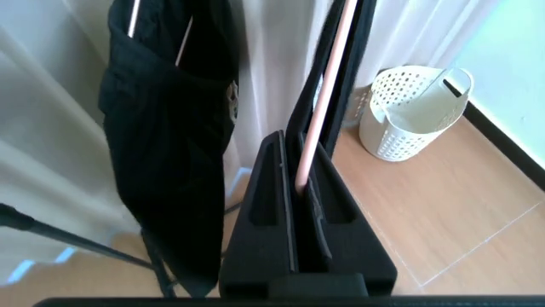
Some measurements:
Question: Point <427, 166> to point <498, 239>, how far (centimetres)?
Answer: Approximately 42.8cm.

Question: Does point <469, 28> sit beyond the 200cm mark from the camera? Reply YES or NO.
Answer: NO

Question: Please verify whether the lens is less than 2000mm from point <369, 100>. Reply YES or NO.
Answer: YES

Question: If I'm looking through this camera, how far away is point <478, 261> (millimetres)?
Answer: 1185mm or so.

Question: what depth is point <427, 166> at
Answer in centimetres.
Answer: The depth is 142.0cm.

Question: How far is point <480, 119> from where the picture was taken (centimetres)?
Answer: Around 150.2cm.

